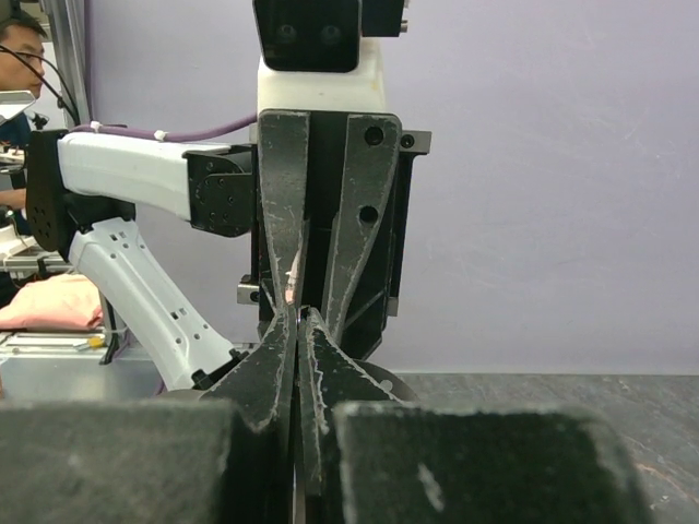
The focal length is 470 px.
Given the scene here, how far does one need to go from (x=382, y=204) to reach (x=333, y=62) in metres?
0.07

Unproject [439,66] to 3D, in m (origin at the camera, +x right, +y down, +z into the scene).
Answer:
(0.118, -0.262, 0.644)

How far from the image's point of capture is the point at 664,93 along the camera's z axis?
0.66m

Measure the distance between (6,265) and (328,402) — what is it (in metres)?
1.31

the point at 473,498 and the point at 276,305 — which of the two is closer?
the point at 473,498

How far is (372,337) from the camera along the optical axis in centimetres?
20.8

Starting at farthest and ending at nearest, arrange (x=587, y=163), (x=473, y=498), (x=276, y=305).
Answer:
(x=587, y=163) → (x=276, y=305) → (x=473, y=498)

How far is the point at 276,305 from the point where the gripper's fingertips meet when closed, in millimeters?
30

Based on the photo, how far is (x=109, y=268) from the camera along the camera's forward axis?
0.43 meters

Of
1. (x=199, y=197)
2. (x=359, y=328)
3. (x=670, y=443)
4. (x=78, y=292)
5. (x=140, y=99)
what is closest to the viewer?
(x=359, y=328)

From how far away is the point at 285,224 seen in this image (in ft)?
0.60

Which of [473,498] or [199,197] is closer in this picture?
[473,498]

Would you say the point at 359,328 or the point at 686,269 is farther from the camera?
the point at 686,269

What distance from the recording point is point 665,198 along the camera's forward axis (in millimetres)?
709

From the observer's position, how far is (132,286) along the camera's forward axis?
0.43 m

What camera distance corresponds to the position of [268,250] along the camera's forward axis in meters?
0.20

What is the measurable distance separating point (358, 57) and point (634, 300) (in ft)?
2.36

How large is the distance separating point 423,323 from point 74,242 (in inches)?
20.47

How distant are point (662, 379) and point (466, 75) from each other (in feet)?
1.67

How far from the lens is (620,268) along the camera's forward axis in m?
0.74

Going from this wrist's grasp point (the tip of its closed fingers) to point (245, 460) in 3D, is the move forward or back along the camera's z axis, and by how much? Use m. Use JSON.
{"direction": "back", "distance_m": 0.110}

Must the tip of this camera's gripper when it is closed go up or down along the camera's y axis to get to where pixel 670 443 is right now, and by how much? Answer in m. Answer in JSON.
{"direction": "down", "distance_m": 0.194}

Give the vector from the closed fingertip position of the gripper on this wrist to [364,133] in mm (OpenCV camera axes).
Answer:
(22, -69, 42)

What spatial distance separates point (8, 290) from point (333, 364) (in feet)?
4.68

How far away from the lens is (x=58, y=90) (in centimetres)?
62.6

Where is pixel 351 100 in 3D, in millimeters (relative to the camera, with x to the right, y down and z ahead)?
(0, -69, 202)

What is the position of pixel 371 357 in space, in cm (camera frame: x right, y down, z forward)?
(3.5, 15.9, 79.1)
